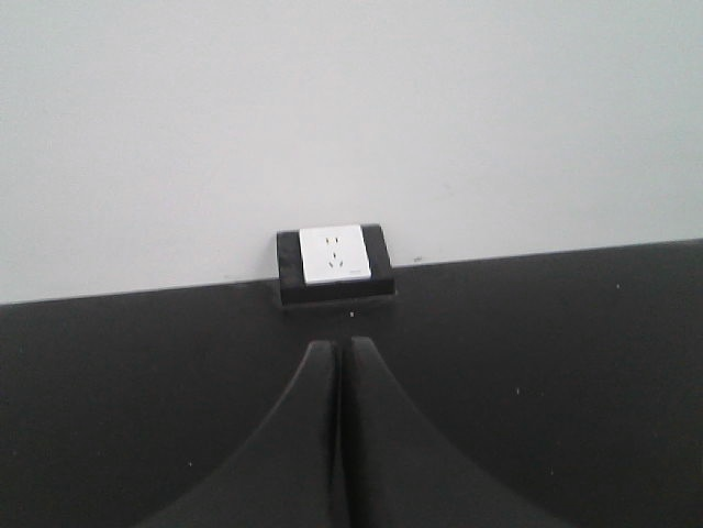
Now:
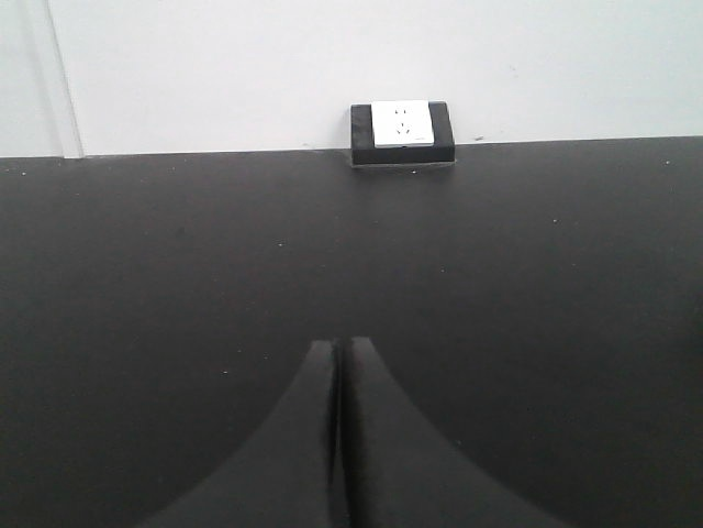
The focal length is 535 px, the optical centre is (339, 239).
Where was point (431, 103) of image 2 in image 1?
[364, 227]
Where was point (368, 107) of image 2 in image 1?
[295, 234]
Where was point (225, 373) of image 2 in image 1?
out of view
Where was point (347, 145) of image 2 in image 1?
[275, 276]
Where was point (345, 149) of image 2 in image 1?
[273, 280]
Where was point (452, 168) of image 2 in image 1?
[393, 305]
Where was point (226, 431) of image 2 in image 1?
out of view
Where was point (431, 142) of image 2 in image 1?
[367, 275]
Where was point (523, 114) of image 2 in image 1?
[462, 232]
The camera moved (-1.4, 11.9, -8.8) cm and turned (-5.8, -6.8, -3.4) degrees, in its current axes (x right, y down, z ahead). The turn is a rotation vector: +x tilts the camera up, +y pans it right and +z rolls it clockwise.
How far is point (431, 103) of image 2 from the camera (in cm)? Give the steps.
Match in image 1: (364, 227)
Lens distortion: small
Corrected for the turn = (364, 227) rotated by (5.8, 6.8, 3.4) degrees = (431, 175)
Parallax in y = 175 - 103 = 72 px
Pixels from centre = 175 - 239 = -64 px
Depth = (focal length * move down - pixels from centre * move ahead) / parallax = (535 * 11.9 - (-64) * (-8.8)) / 72 = (6366.5 - 563.2) / 72 = 5803.3 / 72 = 80.6 cm
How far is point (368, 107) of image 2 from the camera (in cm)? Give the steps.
Match in image 1: (295, 234)
Lens distortion: small
Corrected for the turn = (295, 234) rotated by (5.8, 6.8, 3.4) degrees = (361, 179)
Parallax in y = 179 - 107 = 72 px
Pixels from centre = 179 - 239 = -60 px
Depth = (focal length * move down - pixels from centre * move ahead) / parallax = (535 * 11.9 - (-60) * (-8.8)) / 72 = (6366.5 - 528) / 72 = 5838.5 / 72 = 81.1 cm
